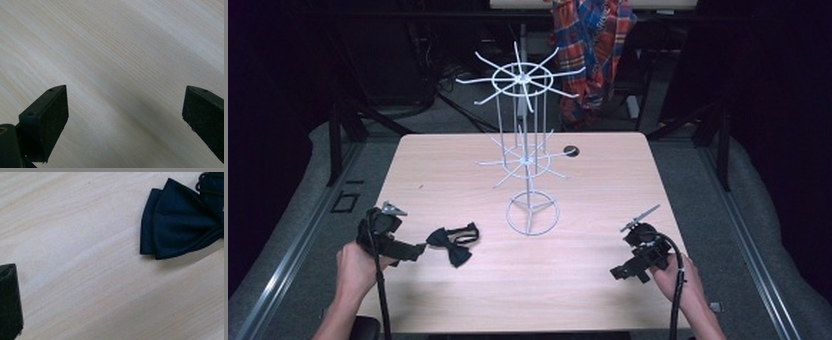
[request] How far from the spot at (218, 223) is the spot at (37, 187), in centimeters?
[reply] ~13.1cm
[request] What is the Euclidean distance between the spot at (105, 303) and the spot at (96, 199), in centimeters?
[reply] ~7.5cm
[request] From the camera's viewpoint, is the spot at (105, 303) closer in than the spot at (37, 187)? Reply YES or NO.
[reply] YES
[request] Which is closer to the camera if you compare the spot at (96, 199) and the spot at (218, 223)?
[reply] the spot at (218, 223)
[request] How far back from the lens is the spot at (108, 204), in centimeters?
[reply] ~19.9cm
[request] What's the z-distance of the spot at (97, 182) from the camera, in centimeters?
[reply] ~20.5cm
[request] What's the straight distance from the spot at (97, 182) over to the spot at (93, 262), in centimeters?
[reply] ~5.9cm
